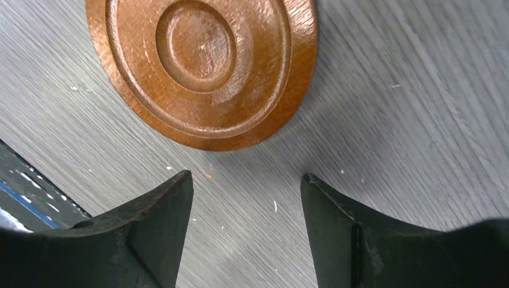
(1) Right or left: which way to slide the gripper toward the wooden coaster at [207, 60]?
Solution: Easy: left.
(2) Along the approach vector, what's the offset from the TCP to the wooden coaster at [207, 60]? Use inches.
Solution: Something like 1.1 inches.
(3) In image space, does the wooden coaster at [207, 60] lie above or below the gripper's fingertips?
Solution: The wooden coaster at [207, 60] appears above the gripper's fingertips in the photo.
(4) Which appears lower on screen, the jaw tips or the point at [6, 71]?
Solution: The jaw tips are lower in the picture.
